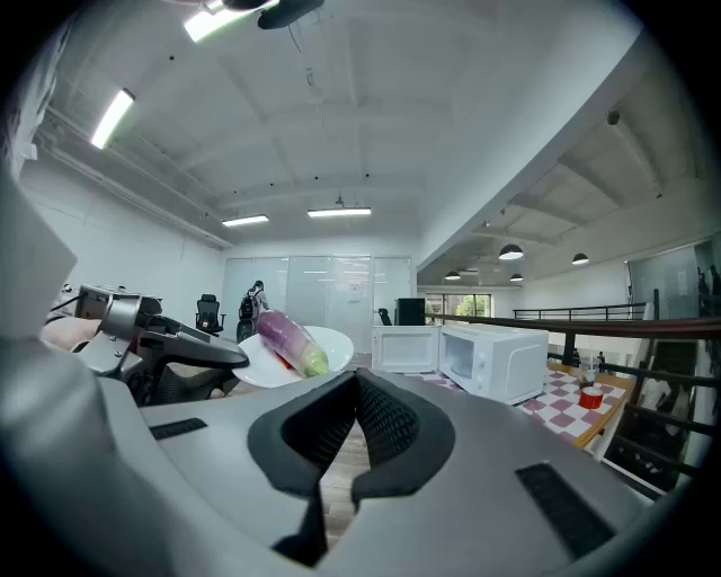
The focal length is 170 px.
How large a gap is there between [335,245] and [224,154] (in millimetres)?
3251

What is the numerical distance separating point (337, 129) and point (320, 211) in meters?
1.490

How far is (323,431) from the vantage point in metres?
0.072

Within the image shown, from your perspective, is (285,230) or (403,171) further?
(285,230)

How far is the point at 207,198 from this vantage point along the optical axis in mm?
3494

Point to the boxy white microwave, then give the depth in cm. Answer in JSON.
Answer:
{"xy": [501, 361], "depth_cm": 41.0}

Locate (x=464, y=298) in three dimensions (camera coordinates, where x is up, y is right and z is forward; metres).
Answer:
(-0.401, 3.661, 5.321)

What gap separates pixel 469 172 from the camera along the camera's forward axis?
1.695m

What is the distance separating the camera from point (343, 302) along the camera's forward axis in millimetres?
4166

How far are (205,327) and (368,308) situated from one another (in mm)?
3993

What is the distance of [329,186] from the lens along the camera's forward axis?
3402mm

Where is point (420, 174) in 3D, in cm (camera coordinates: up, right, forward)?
(229.0, 127.3, 300.4)

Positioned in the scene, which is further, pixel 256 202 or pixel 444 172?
pixel 256 202

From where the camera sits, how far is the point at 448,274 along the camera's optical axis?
542.8 cm

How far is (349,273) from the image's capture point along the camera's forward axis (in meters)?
4.283

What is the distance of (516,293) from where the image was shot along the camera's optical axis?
16.176ft

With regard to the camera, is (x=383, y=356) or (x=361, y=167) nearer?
(x=383, y=356)

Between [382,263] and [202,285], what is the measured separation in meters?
5.534
